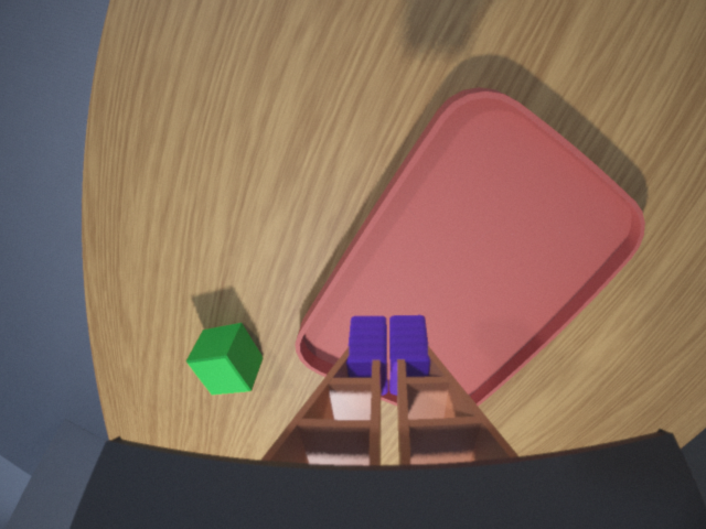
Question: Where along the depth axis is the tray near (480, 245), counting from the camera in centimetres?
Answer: That's 16.9 centimetres.

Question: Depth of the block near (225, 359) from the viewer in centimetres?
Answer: I'd estimate 19.0 centimetres.

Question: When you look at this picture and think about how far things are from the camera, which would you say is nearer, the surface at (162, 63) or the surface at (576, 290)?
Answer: The surface at (162, 63) sits closer.

